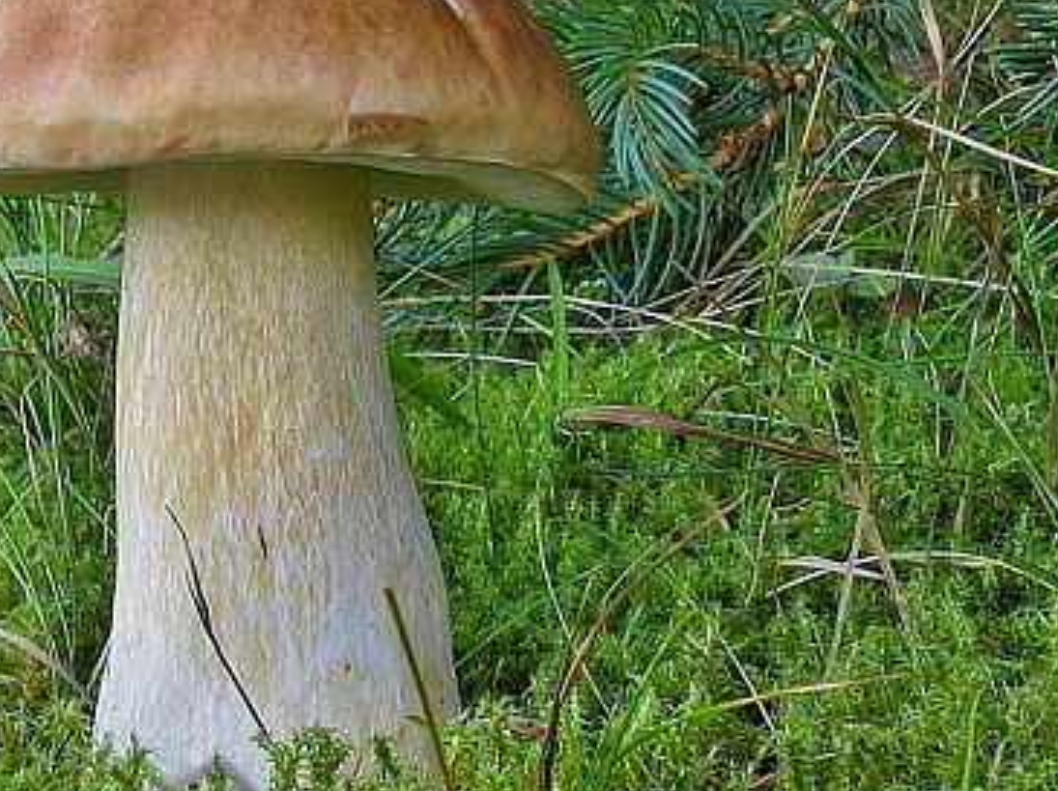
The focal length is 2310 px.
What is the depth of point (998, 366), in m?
0.545
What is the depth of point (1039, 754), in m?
0.398
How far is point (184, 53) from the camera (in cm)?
38.0
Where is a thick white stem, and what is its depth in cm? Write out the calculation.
Position in the image: (262, 476)
Opposite edges: (239, 163), (262, 777)
Span in pixels = √((262 - 239)² + (777 - 163)²) = 614 px
Physical span ≈ 11.7 cm
Distance from the camera = focal length × physical span / span in pixels = 2310 × 11.7 / 614 = 44.0 cm
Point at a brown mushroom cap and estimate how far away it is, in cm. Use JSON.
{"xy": [256, 62], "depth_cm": 37.9}
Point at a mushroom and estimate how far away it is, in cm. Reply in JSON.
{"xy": [256, 285], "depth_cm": 43.9}
